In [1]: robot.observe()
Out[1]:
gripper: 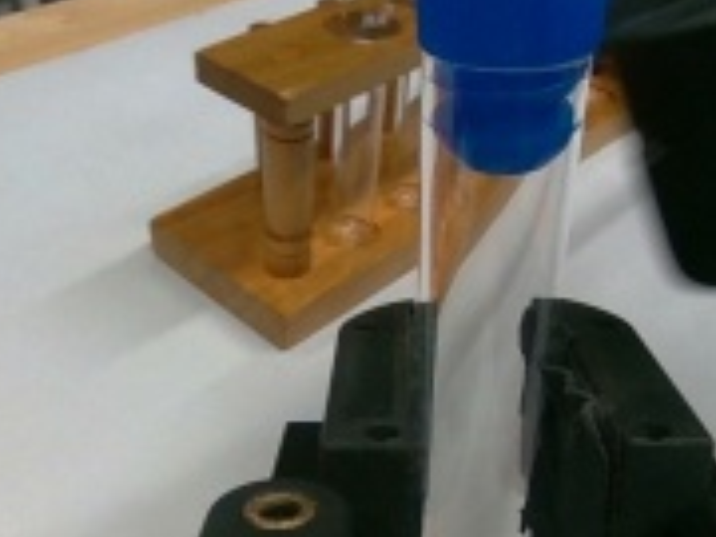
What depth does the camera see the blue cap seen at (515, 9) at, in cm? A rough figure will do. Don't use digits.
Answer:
six centimetres
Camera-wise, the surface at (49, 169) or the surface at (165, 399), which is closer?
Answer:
the surface at (165, 399)
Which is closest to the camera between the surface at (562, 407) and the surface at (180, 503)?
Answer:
the surface at (562, 407)
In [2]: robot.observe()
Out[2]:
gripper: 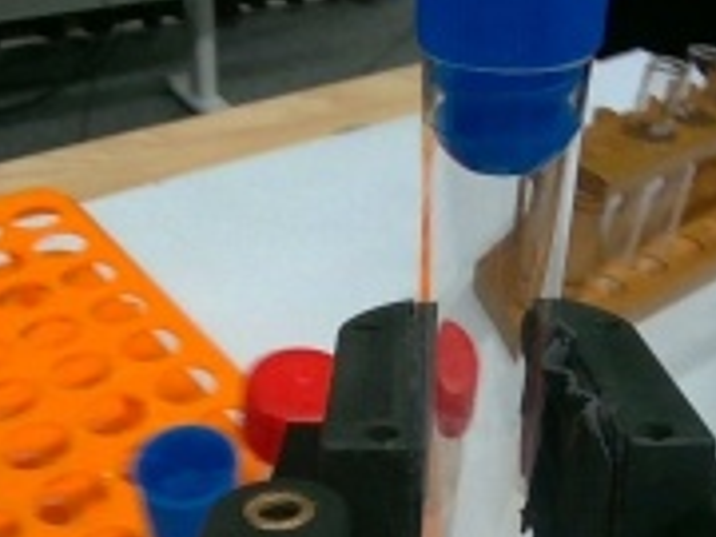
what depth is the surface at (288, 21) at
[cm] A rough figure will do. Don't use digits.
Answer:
two hundred forty-eight centimetres
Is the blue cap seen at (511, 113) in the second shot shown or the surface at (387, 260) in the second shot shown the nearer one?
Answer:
the blue cap seen at (511, 113) in the second shot shown
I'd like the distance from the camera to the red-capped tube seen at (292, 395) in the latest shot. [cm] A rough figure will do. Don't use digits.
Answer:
fourteen centimetres
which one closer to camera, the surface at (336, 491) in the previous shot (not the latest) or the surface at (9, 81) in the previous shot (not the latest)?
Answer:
the surface at (336, 491) in the previous shot (not the latest)
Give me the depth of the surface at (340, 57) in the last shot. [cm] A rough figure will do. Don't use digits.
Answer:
two hundred twenty-nine centimetres
